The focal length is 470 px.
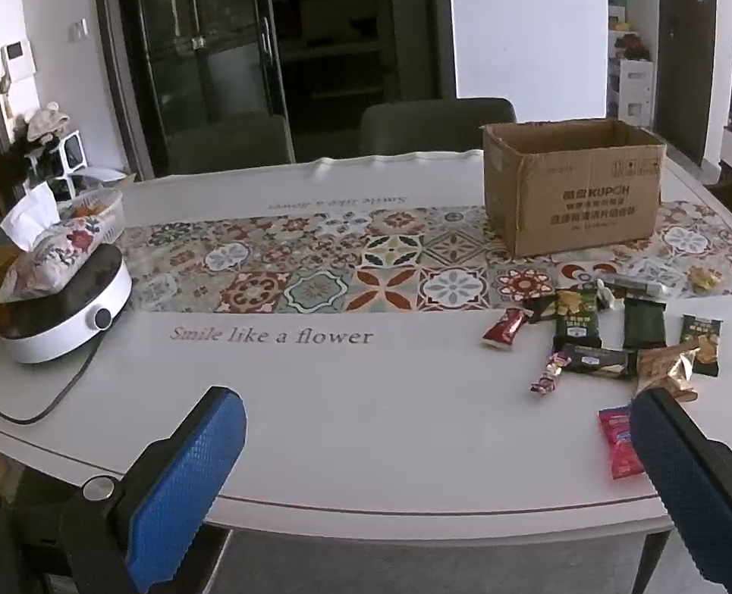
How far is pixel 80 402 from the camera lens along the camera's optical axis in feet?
1.607

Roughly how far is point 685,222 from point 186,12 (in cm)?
202.6

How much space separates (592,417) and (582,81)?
5.142 feet

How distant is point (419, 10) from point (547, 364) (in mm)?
1622

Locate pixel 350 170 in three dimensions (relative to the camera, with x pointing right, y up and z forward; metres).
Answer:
(-0.036, 0.269, 0.975)

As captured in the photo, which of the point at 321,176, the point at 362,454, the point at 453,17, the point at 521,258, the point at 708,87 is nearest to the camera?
the point at 362,454

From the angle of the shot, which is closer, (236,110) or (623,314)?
(623,314)

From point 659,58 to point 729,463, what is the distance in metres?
4.020

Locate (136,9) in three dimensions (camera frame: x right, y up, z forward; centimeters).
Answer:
(-110.1, 124.8, 163.6)

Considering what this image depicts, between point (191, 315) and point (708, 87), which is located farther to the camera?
point (708, 87)

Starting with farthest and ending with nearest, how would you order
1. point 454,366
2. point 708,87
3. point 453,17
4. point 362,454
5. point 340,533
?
point 708,87 → point 453,17 → point 454,366 → point 362,454 → point 340,533

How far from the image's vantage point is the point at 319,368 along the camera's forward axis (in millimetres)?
493

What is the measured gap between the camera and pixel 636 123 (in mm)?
3242

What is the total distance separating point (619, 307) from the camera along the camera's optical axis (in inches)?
19.19

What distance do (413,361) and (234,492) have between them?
0.733ft

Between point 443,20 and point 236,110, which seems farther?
point 236,110

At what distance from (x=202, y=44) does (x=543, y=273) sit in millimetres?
1854

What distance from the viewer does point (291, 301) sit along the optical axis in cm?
60.3

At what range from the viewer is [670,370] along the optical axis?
355 millimetres

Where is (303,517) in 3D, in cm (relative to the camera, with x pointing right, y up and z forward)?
(-5.6, -17.9, 34.9)

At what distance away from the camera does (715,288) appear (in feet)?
1.564

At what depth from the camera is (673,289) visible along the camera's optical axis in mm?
494

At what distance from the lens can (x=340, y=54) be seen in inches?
71.61
